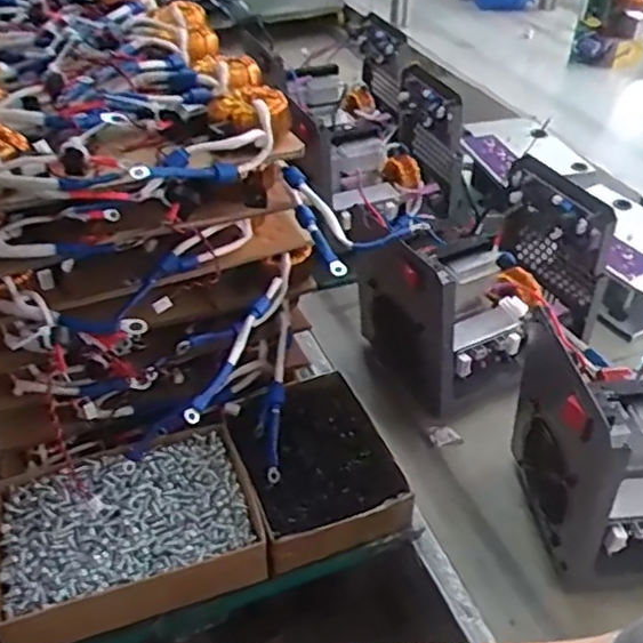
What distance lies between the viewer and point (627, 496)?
1.900ft

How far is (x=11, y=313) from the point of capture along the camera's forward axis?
0.541 metres

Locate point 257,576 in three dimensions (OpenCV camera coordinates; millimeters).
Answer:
(-53, 209, 573)

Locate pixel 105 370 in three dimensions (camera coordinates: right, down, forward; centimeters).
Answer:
(-18.8, 4.3, 60.8)

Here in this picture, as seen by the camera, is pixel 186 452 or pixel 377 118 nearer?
pixel 186 452

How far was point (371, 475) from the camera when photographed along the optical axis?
2.045ft

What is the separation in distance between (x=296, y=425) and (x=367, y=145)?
1.500 feet

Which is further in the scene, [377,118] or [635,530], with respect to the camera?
[377,118]

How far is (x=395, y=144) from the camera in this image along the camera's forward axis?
1.013 m

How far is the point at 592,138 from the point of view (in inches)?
63.52

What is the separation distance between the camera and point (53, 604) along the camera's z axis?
0.520 m

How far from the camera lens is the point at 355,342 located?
0.853 meters

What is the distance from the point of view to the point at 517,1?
185.2cm

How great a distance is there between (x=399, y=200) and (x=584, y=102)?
898 millimetres

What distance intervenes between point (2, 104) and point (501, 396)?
533 millimetres

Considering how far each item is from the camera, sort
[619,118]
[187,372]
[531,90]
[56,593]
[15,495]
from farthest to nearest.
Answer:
[531,90]
[619,118]
[187,372]
[15,495]
[56,593]

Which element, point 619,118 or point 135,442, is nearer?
point 135,442

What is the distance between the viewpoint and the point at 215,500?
0.599 metres

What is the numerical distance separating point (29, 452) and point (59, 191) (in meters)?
0.275

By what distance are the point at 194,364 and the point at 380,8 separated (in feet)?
4.497

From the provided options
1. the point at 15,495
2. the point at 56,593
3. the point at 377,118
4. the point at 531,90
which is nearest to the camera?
the point at 56,593

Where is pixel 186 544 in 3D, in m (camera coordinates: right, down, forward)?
(-0.111, 0.183, 0.574)

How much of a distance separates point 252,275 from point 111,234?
0.142 meters
